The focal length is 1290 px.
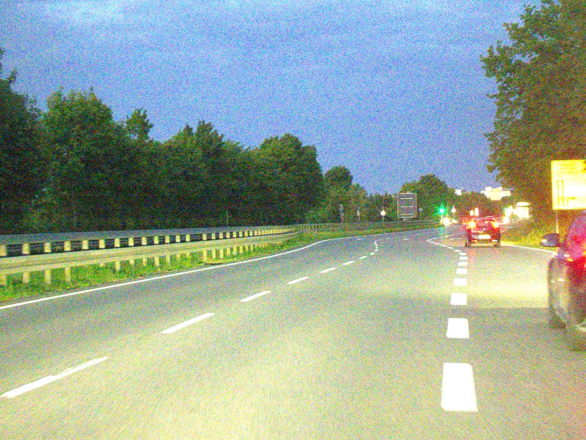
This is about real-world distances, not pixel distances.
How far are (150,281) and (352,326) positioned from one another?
1177cm

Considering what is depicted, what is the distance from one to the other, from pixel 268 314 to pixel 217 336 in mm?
3615

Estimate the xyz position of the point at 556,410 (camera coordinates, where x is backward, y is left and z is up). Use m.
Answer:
(-10.09, -2.05, -1.47)

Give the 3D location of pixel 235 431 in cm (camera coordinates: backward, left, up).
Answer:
(-897, 40, -146)

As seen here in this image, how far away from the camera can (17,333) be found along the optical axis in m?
16.3

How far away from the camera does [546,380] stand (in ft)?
38.7

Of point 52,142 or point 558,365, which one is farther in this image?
point 52,142

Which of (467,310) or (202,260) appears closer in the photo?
(467,310)

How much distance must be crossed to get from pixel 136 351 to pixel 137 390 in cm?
310

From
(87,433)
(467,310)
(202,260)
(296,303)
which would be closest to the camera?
(87,433)

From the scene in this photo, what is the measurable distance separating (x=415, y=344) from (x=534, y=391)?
377 cm

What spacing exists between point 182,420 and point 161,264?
81.0 ft

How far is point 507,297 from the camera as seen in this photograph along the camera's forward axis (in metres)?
23.3

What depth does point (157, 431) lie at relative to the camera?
8980 millimetres

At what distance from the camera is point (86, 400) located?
34.4 ft

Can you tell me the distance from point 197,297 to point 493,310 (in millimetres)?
5678

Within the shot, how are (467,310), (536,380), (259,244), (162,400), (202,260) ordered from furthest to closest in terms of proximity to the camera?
1. (259,244)
2. (202,260)
3. (467,310)
4. (536,380)
5. (162,400)

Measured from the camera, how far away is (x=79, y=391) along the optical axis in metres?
10.9

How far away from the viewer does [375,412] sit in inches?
388

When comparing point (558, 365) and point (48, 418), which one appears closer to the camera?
point (48, 418)

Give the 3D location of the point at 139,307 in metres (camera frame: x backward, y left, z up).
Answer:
(-20.85, 2.49, -1.40)

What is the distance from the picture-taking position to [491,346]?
14.8 m

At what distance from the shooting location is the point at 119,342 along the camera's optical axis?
597 inches
